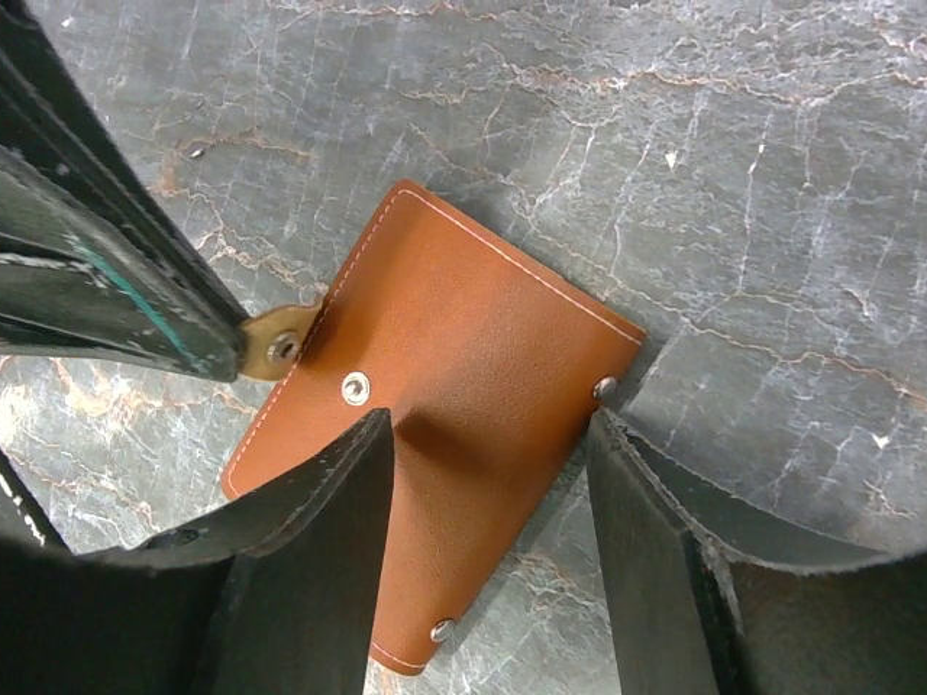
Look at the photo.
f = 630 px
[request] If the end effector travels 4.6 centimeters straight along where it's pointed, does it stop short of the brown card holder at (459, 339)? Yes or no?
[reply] No.
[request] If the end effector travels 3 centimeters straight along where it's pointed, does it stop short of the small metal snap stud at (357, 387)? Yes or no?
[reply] No.
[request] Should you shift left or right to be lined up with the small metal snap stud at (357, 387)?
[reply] I'm going with left.
